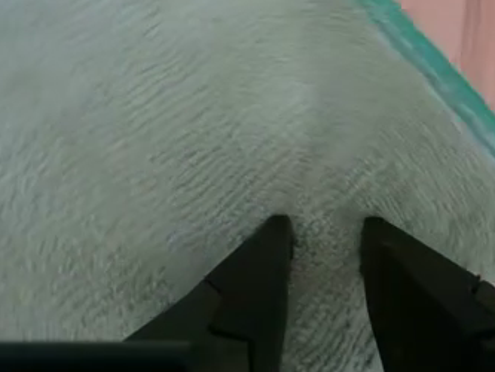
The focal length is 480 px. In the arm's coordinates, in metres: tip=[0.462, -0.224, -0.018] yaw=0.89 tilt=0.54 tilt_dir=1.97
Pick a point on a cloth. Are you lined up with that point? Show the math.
Cloth: pixel (324, 240)
Where the gripper would land: (319, 246)
Gap right in the image ≈ -0.005 m
Gap up in the image ≈ 0.001 m
Image right, in the arm's axes = (cos(yaw), sin(yaw)) = (cos(0.89), sin(0.89)) = (0.629, 0.777)
Image up, in the arm's axes = (-sin(yaw), cos(yaw)) = (-0.777, 0.629)
Move = gap right · image right + gap up · image up = -0.005 · (0.629, 0.777) + 0.001 · (-0.777, 0.629) = (-0.004, -0.003) m
New position = tip + move = (0.462, -0.224) + (-0.004, -0.003) = (0.458, -0.227) m
Length of the move = √((-0.004)² + (-0.003)²) = 0.005 m
Lined up (within 0.02 m)? 0.005 < 0.02, so yes
